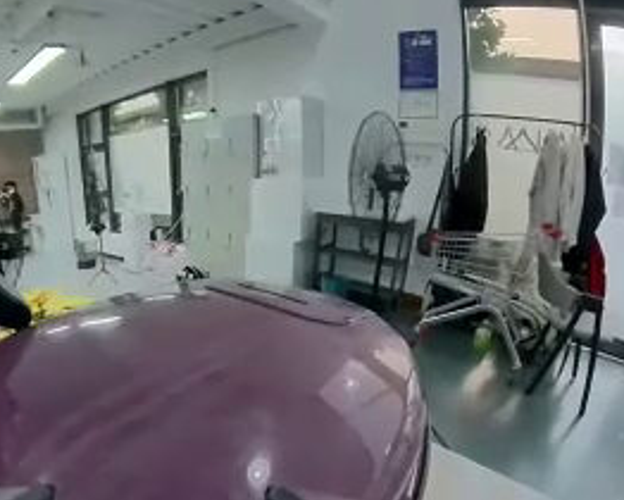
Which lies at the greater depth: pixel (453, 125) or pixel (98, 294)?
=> Probably pixel (98, 294).
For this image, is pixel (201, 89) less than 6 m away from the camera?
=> yep
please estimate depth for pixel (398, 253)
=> That's 3.16 m.
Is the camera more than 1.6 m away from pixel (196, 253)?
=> yep
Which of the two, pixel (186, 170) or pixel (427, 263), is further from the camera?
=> Pixel (186, 170) sits farther back.
